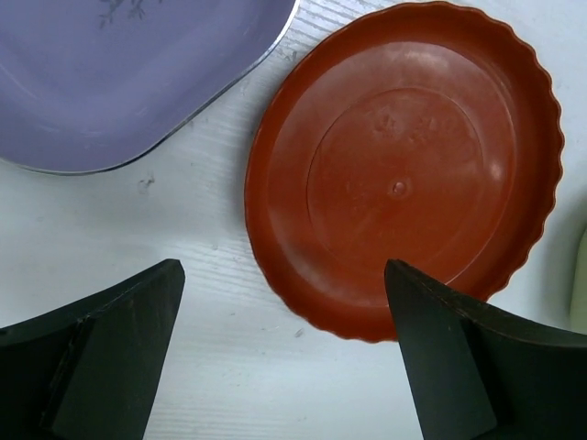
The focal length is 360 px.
<question>How far off is pixel (123,104) from pixel (103,417)? Use centimeters.</question>
<answer>approx. 12.3 cm</answer>
<question>Depth to pixel (370,232), please. Use centimeters.</question>
<answer>approx. 19.7 cm</answer>
<question>Depth estimate for pixel (103,417), please. Use centimeters.</question>
<answer>approx. 8.7 cm</answer>
<question>Distance between pixel (206,210) and pixel (201,212) please
Use centimeters.</question>
<answer>approx. 0.3 cm</answer>
<question>Say which is nearer to the lens: pixel (299,178) or pixel (123,104).</question>
<answer>pixel (123,104)</answer>
<question>What's the camera depth reading for pixel (206,210)? Use centimeters.</question>
<answer>approx. 17.7 cm</answer>
<question>What's the depth to pixel (495,69)? Use centimeters.</question>
<answer>approx. 18.1 cm</answer>
<question>How far is pixel (201,212) from me, looking through this camera? Use centimeters.</question>
<answer>approx. 17.6 cm</answer>
